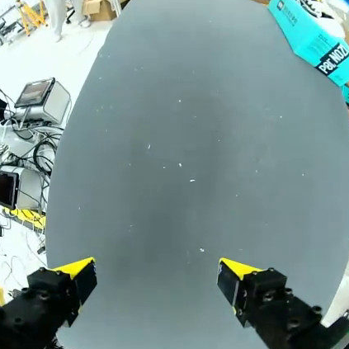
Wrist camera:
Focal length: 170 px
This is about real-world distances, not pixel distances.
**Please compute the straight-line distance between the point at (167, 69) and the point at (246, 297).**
31.7 cm

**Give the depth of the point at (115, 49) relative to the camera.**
26.9 cm

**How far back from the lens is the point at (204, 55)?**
27.4 cm

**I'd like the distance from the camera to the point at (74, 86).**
101.6 cm

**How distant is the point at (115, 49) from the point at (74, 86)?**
105.1 cm

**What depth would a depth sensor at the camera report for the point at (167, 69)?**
26.3 cm

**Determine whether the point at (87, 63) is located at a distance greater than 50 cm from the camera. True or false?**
True

